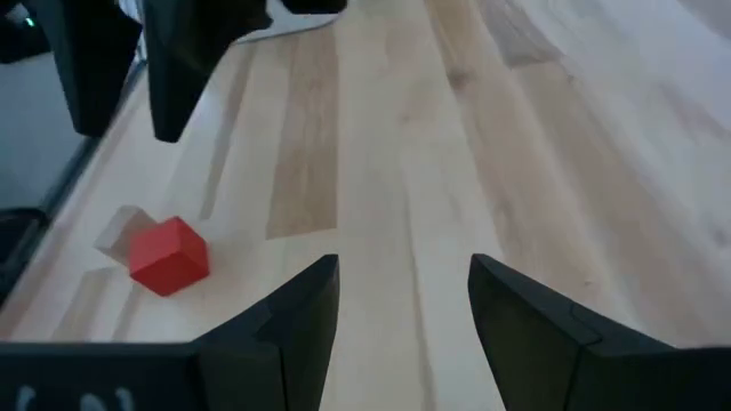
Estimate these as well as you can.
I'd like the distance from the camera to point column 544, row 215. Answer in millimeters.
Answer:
193 millimeters
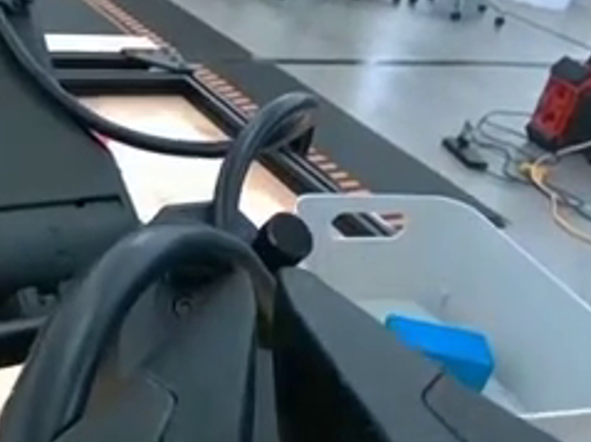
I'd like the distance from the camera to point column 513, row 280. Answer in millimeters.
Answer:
519 millimeters
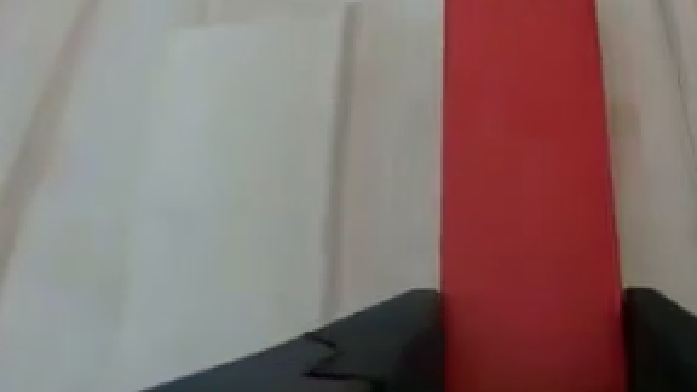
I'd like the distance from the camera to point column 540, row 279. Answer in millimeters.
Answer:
104 millimeters
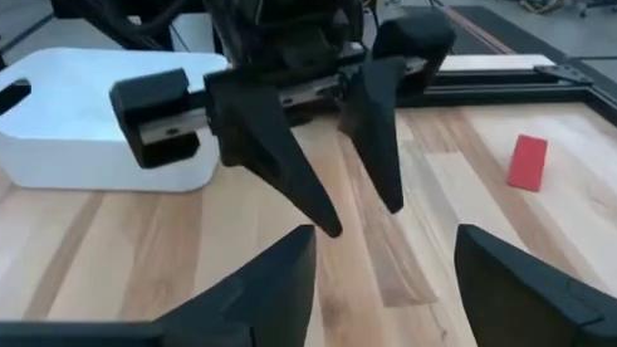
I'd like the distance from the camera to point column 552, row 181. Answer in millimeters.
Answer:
391 millimeters
